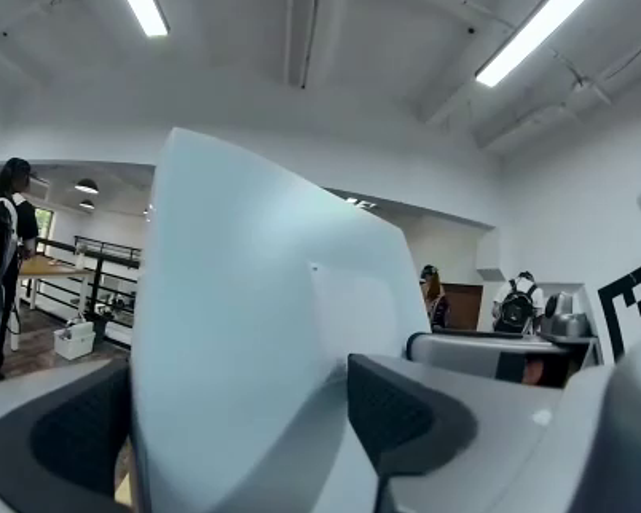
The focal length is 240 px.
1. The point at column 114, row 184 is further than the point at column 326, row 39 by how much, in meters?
2.39 metres
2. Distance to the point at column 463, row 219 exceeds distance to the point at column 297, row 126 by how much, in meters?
0.42 metres
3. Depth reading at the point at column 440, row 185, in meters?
2.99 metres
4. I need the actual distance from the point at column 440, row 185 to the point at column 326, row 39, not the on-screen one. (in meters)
2.14 metres
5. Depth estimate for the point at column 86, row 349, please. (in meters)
1.53 metres
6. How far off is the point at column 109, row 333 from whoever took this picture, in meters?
2.01 metres
